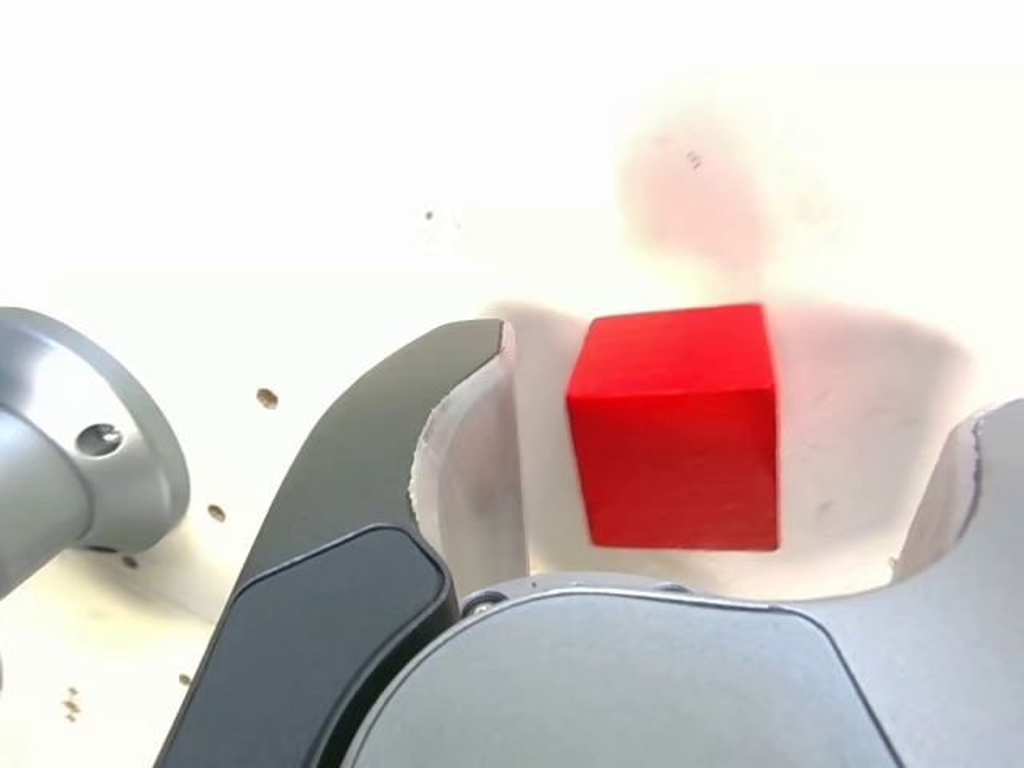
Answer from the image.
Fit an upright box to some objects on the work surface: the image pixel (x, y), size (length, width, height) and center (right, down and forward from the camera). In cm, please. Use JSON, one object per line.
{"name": "red cube", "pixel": [672, 413], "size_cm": [4.1, 3.9, 4.2], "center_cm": [3.8, 0.8, 14.4]}

